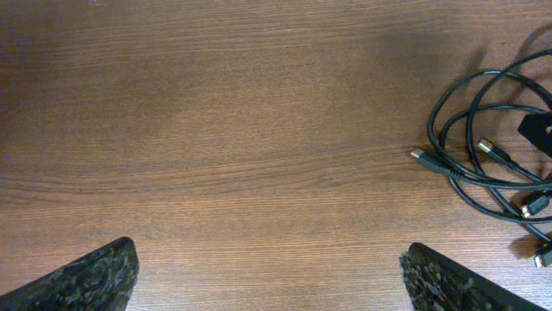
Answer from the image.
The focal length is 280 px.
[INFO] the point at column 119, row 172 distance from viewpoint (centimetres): 33
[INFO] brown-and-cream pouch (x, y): Not in the image.
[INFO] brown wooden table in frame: Yes.
